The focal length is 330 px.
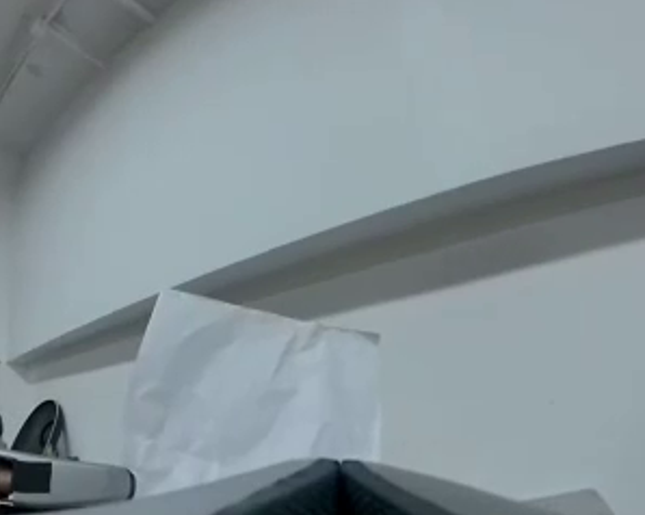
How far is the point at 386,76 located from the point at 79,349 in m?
1.81

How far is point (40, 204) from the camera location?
1.72 meters

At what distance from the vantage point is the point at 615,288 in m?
0.57

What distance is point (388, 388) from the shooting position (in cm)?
73.7

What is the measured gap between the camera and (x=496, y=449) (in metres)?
0.59

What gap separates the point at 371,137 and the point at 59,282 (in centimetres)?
154.6

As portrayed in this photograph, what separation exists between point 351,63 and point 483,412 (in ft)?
3.07

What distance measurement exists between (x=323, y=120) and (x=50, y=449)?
1.96m

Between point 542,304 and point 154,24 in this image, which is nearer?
point 542,304

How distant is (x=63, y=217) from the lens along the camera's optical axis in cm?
146.3

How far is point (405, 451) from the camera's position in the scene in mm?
678

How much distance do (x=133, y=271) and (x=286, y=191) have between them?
0.64 m

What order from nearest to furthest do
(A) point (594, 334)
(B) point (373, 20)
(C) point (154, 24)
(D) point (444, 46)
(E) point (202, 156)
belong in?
1. (A) point (594, 334)
2. (D) point (444, 46)
3. (B) point (373, 20)
4. (E) point (202, 156)
5. (C) point (154, 24)

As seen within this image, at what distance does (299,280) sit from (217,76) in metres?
0.80

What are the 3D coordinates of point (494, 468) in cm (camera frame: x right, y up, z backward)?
(38.6, -46.5, -58.2)

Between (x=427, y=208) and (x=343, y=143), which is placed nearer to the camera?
(x=427, y=208)

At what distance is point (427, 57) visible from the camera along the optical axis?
735 millimetres

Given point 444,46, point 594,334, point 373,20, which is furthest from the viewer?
point 373,20

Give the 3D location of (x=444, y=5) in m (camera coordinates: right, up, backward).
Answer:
(0.322, 0.700, -0.761)

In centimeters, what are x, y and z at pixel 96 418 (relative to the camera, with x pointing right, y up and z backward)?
(-108.7, -73.2, -126.3)

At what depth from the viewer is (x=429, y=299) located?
0.75m

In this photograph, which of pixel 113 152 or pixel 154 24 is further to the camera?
pixel 154 24

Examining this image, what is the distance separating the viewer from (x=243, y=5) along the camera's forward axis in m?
1.19
